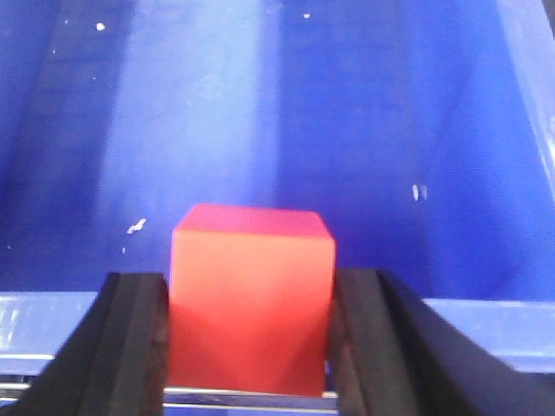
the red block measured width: 3.1 cm
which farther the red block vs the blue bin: the blue bin
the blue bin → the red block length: 12.0 cm
